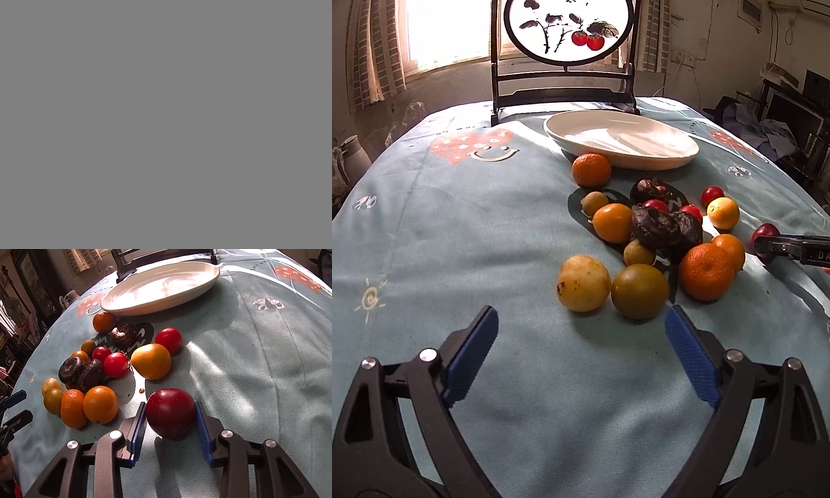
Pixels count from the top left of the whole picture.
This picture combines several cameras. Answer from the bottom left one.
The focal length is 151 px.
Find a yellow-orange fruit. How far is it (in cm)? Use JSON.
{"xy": [151, 361], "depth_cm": 14.2}
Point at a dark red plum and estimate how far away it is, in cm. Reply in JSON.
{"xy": [171, 412], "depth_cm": 10.0}
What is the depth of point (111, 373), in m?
0.171
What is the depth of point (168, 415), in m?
0.100
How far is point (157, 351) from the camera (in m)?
0.145
